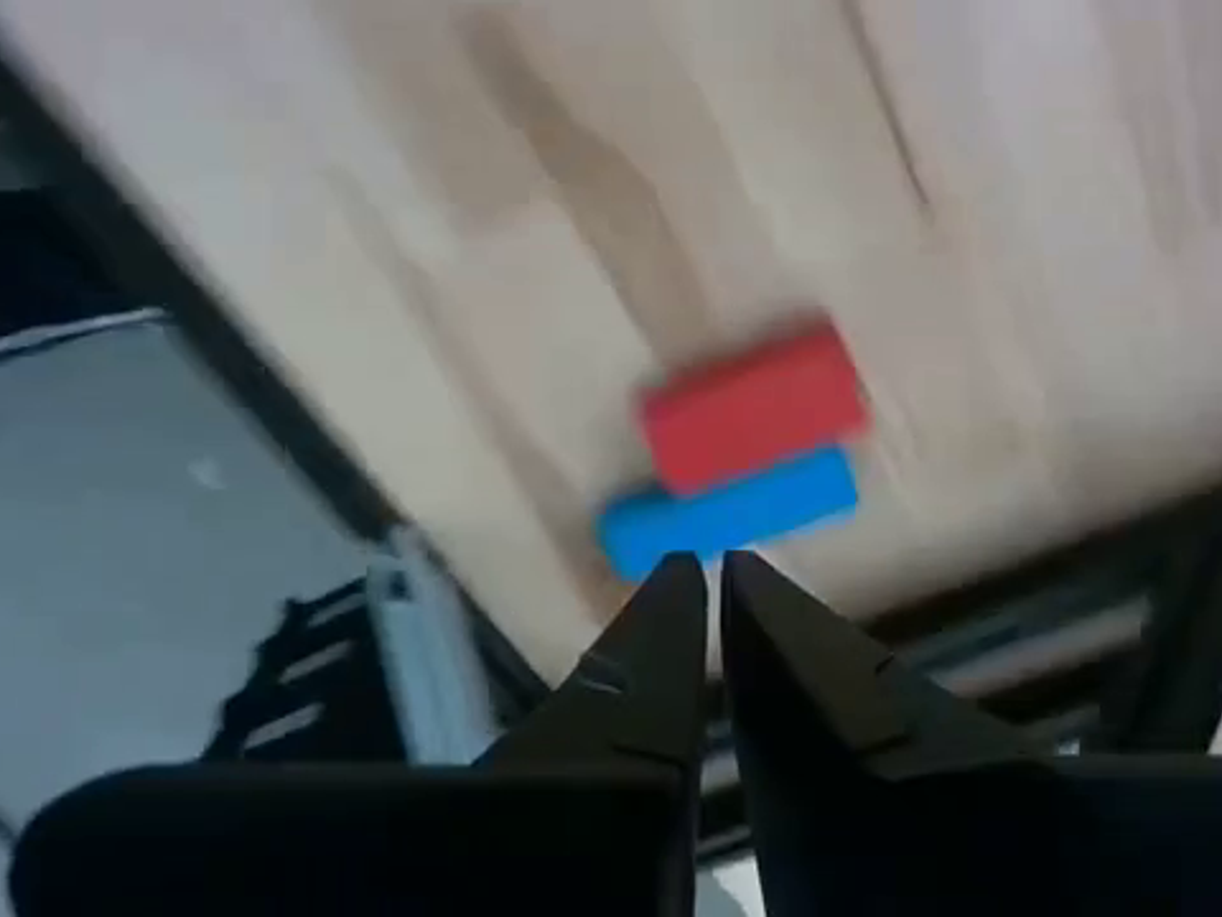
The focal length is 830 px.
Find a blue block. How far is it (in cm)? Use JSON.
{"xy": [785, 497], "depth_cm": 24.1}
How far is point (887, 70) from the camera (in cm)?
19.7
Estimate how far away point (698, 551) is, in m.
0.25
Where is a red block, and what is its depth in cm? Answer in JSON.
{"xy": [767, 403], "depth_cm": 22.6}
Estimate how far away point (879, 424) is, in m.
0.24
